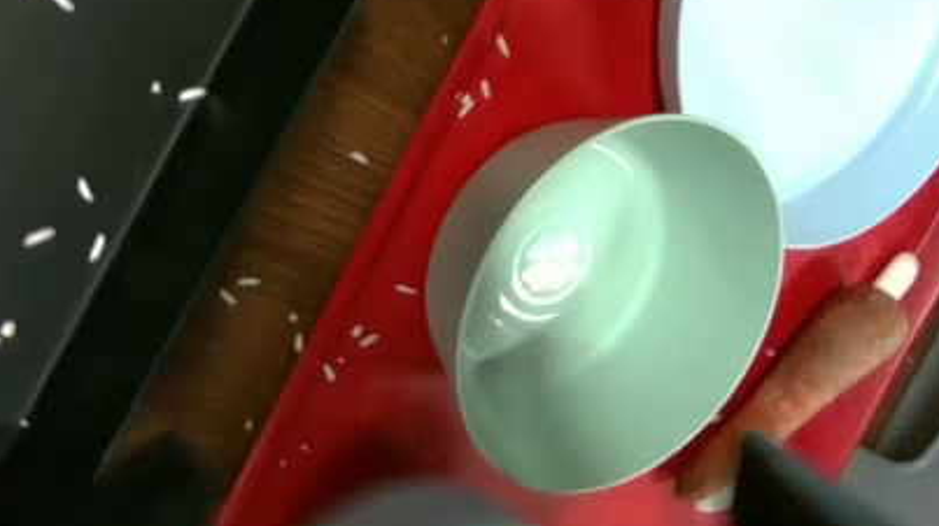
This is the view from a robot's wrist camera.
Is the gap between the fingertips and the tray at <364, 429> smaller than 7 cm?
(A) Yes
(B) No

(B) No

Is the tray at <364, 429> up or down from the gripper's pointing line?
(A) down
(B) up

(A) down

